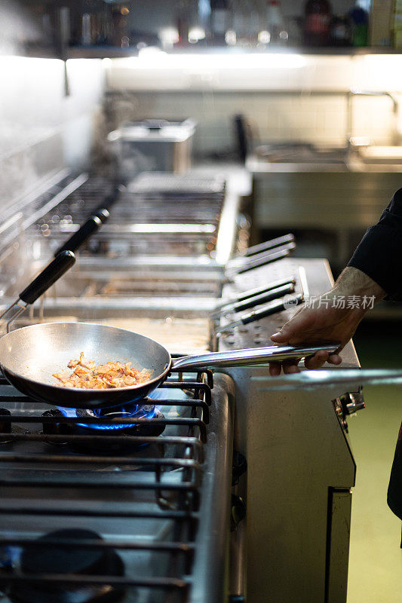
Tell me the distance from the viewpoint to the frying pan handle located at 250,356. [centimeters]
about 141.2 centimeters
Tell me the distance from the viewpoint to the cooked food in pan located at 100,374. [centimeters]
about 140.6 centimeters
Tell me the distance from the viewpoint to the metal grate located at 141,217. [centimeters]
about 240.9 centimeters
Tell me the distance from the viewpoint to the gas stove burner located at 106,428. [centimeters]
about 136.3 centimeters
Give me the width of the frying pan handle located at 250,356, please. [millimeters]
about 24 millimeters
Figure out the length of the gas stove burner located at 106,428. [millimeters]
about 171 millimeters
